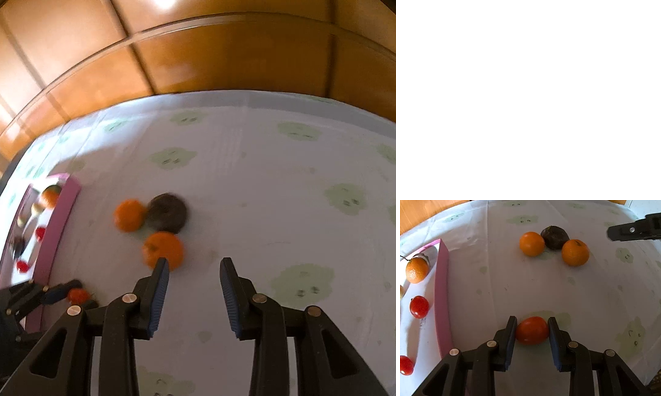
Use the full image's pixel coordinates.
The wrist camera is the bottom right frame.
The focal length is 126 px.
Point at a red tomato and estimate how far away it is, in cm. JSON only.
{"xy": [531, 332], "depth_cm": 9.9}
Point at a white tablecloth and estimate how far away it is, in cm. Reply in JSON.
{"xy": [604, 288], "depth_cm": 15.7}
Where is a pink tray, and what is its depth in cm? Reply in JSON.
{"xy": [440, 291], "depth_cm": 11.5}
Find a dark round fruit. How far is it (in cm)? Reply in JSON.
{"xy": [554, 237], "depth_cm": 17.4}
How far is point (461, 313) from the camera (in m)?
0.126
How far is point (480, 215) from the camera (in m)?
0.243
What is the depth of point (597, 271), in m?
0.173
